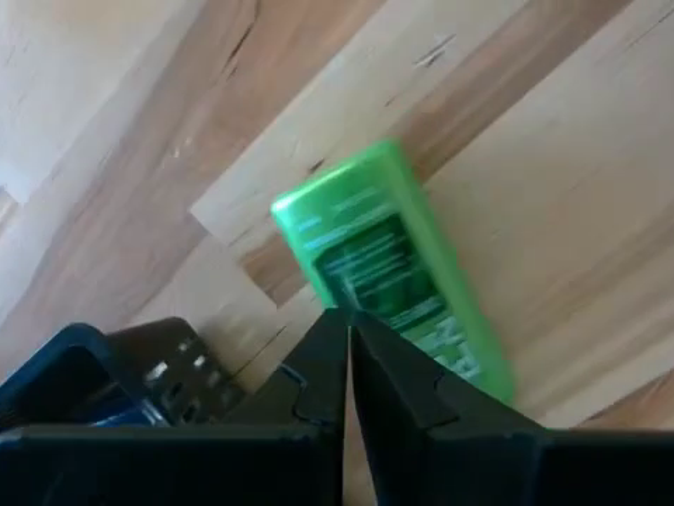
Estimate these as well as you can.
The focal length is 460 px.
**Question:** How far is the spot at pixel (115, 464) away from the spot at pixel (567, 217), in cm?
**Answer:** Estimated: 13.1 cm.

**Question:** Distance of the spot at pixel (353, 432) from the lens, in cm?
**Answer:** I'd say 15.7 cm.

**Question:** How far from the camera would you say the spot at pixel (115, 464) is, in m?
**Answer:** Somewhere near 0.033 m.

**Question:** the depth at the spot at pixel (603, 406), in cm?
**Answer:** It's 14.3 cm away.

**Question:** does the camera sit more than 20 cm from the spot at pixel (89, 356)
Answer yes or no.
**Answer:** No

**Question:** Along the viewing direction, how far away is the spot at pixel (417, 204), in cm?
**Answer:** Approximately 11.8 cm.

